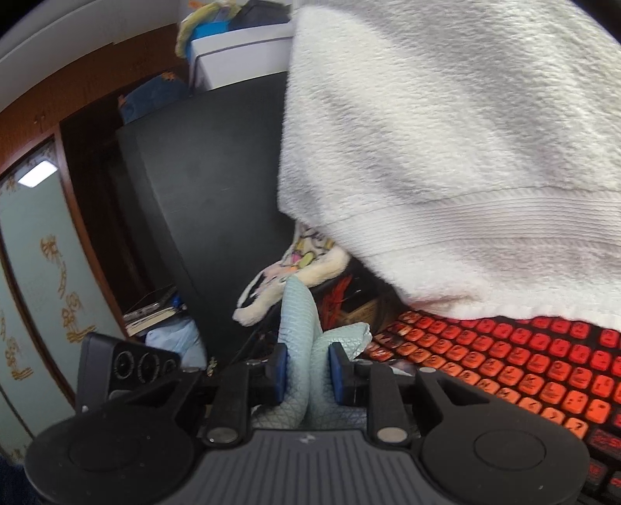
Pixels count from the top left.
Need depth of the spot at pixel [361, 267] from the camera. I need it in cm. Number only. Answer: 30.9
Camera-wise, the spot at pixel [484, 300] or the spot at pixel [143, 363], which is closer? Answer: spot at pixel [143, 363]
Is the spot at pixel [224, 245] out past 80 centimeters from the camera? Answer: no
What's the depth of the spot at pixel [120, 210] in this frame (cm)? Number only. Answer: 212.3
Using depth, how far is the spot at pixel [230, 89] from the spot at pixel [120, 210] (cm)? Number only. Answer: 237.7
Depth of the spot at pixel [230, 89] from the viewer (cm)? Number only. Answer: 36.1
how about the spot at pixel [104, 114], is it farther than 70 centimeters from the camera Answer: yes
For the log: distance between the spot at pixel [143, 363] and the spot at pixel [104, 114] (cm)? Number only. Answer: 216.5
